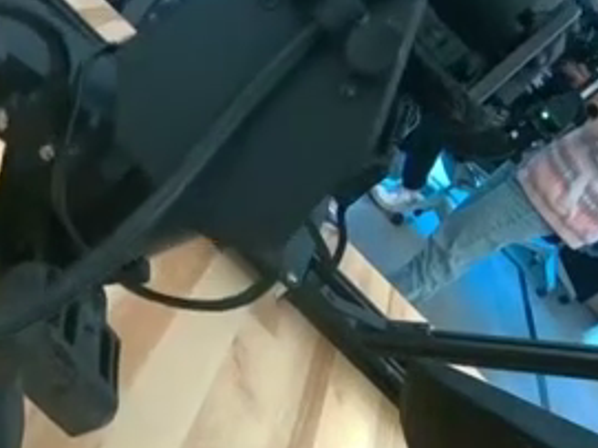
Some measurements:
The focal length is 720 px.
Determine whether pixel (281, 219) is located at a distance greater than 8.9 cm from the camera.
Yes
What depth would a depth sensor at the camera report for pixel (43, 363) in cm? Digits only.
20.4
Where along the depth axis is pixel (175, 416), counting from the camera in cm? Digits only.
41.3
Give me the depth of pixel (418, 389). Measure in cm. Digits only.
10.5
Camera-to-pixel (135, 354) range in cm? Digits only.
42.1
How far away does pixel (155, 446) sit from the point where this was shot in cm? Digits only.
38.5
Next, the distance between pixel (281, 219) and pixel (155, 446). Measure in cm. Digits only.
25.6
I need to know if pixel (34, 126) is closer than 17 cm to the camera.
No
